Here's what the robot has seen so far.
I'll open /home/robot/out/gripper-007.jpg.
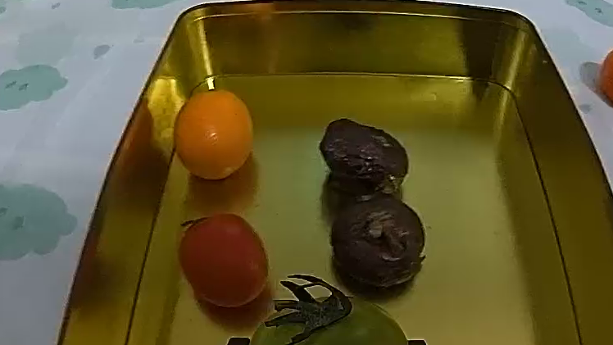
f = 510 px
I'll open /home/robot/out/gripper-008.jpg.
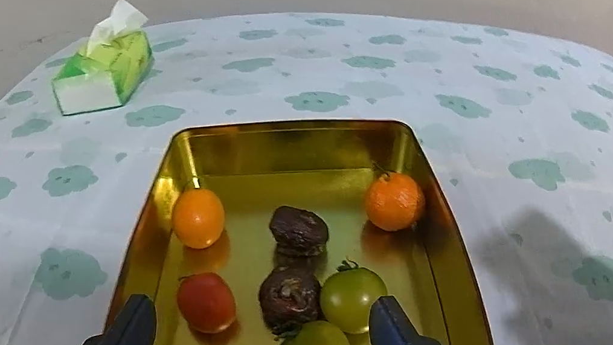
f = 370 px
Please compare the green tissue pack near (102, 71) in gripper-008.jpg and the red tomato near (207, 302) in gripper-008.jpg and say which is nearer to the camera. The red tomato.
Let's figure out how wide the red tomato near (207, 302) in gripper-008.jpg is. 30 millimeters.
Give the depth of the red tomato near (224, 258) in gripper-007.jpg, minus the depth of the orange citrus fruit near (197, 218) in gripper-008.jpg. -58 millimeters.
